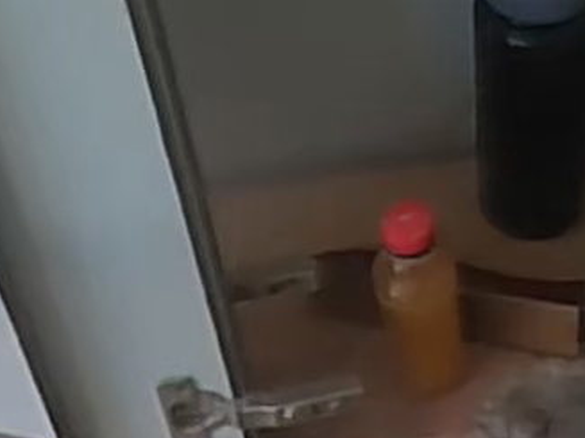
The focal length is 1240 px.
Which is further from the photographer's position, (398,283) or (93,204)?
(398,283)

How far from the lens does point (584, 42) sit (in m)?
0.775

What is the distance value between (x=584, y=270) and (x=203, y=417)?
30.5 cm

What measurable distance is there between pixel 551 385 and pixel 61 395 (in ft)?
1.013

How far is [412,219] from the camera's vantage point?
26.97 inches

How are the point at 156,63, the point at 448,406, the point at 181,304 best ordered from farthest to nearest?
the point at 448,406 → the point at 181,304 → the point at 156,63

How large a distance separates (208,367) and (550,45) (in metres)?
0.295

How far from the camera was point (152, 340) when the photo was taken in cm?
69.2

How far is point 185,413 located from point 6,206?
6.78 inches

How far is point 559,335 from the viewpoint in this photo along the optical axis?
0.800 meters

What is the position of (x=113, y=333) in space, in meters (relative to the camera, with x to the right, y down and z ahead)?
(-0.098, 0.063, 0.692)

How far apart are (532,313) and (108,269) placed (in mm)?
293

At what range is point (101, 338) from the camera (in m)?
0.694

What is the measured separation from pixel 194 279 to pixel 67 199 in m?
0.079

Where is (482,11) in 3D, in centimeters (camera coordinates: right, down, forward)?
(11.6, -12.7, 74.7)

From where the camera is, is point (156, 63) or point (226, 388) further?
point (226, 388)

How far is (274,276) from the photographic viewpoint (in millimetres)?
764

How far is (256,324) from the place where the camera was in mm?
864

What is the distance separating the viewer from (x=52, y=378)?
0.705 m

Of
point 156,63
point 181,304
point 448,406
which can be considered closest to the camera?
point 156,63

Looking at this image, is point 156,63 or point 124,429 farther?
point 124,429

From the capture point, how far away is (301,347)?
861 mm

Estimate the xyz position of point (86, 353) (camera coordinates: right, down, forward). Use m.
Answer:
(-0.113, 0.074, 0.698)
